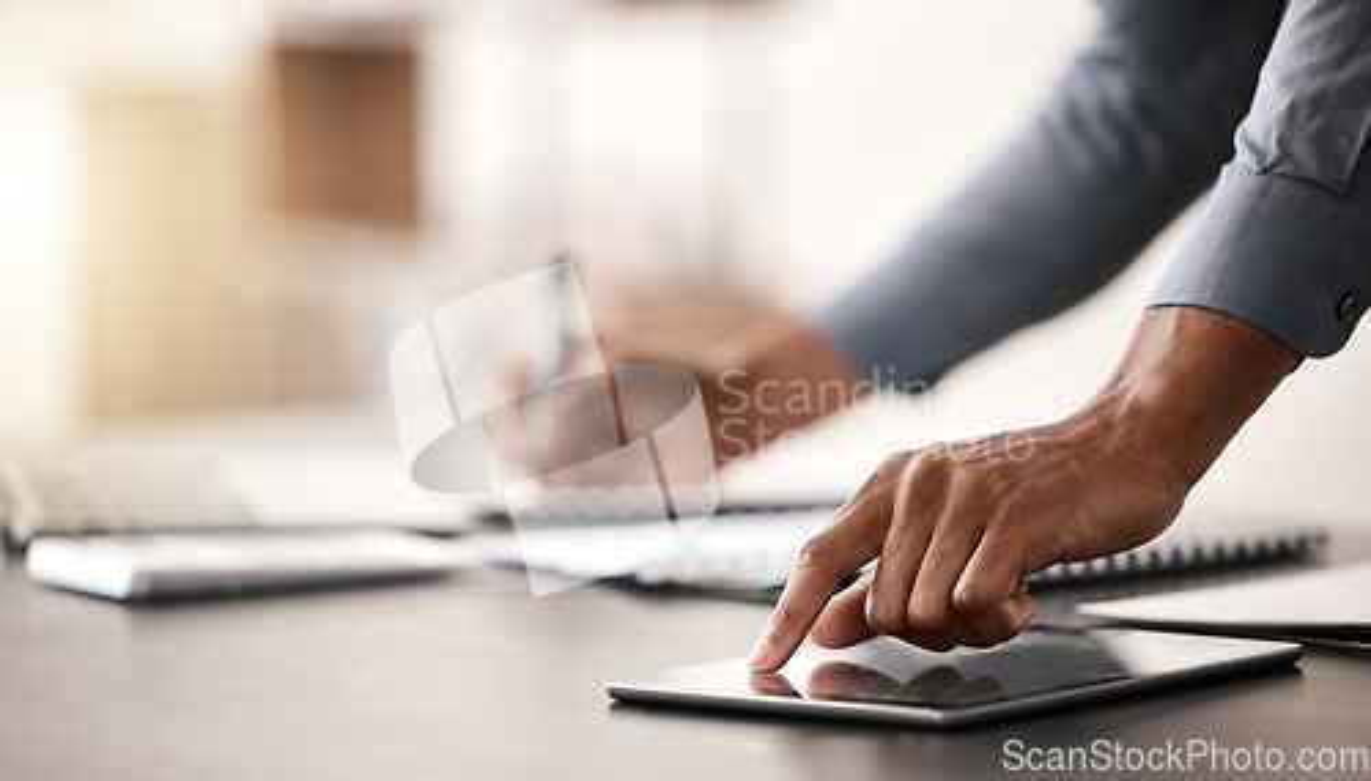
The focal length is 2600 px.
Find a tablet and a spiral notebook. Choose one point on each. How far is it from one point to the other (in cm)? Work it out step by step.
Tablet: at (958, 678), depth ≈ 77.7 cm
Spiral notebook: at (785, 535), depth ≈ 110.0 cm
Offset across the image ≈ 4.6 cm
Depth offset = 110.0 - 77.7 = 32.3 cm
Distance = √(offset across the image² + depth offset²) = √(4.6² + 32.3²) = 32.6 cm
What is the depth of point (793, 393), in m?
1.414
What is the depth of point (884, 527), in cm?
81.8
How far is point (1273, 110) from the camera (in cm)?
91.2
